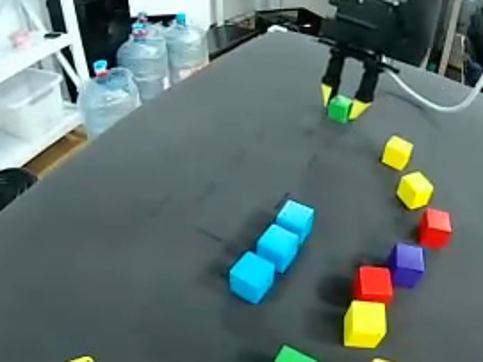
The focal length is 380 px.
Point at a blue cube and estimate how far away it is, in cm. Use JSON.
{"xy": [252, 273], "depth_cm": 33.1}
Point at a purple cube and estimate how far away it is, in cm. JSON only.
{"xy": [405, 259], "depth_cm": 33.6}
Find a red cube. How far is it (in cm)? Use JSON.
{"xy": [375, 280], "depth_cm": 32.2}
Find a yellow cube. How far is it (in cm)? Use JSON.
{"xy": [366, 318], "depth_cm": 29.7}
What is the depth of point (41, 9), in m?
1.586
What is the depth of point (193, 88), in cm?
62.7
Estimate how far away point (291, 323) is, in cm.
32.9
